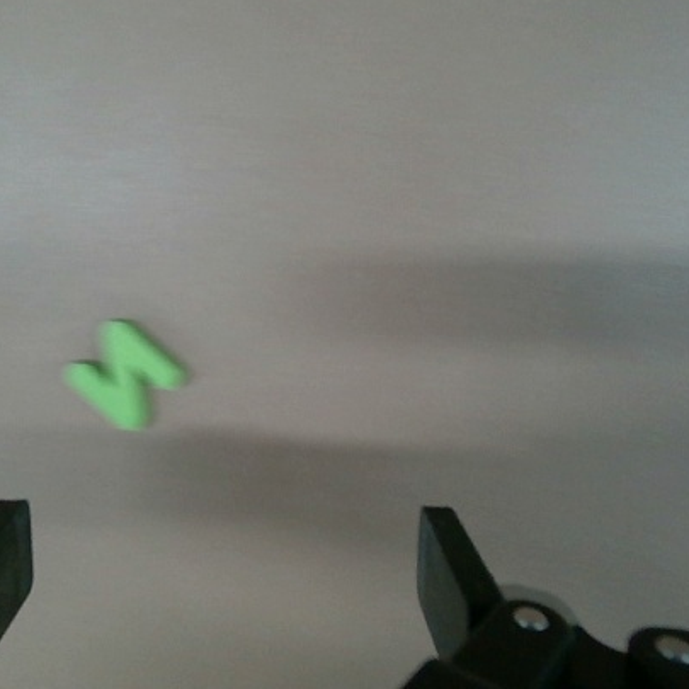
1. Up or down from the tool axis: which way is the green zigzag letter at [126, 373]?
up
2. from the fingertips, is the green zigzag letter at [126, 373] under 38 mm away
nope
